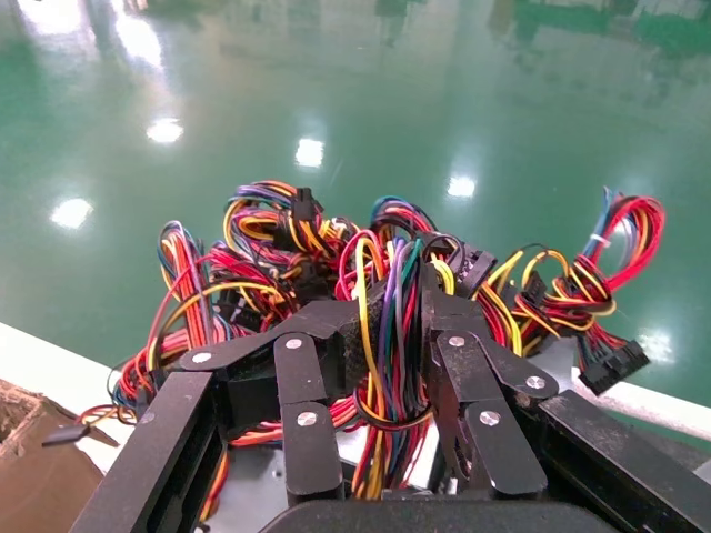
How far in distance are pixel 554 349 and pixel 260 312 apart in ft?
0.673

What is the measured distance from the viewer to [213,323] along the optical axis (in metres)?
0.261

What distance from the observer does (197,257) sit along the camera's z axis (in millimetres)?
269

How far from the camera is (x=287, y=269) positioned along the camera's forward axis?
32.4 cm

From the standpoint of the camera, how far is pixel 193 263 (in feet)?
0.866

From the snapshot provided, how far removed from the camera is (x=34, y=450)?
0.338 meters

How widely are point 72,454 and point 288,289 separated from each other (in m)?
0.227

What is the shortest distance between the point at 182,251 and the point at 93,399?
442 mm

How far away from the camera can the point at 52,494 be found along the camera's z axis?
0.362 m

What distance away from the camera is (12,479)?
1.067 feet

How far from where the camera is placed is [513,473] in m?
0.076

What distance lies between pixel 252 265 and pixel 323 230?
0.166 ft

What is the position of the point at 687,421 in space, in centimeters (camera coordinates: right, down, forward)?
(28.7, 13.4, 40.2)

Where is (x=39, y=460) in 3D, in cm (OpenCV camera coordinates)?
(-22.0, 13.5, 34.2)

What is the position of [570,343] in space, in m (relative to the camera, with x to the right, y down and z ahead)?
(0.154, 0.055, 0.339)

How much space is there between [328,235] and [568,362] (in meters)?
0.189

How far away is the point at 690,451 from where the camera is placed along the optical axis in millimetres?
452
